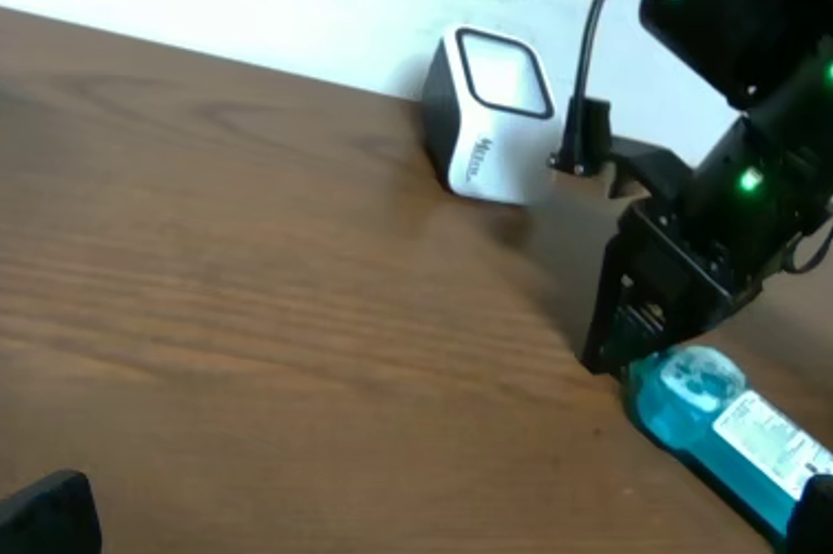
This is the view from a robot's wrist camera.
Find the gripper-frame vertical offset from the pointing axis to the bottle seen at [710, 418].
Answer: down: 15.3 cm
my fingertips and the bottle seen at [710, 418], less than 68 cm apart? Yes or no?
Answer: yes
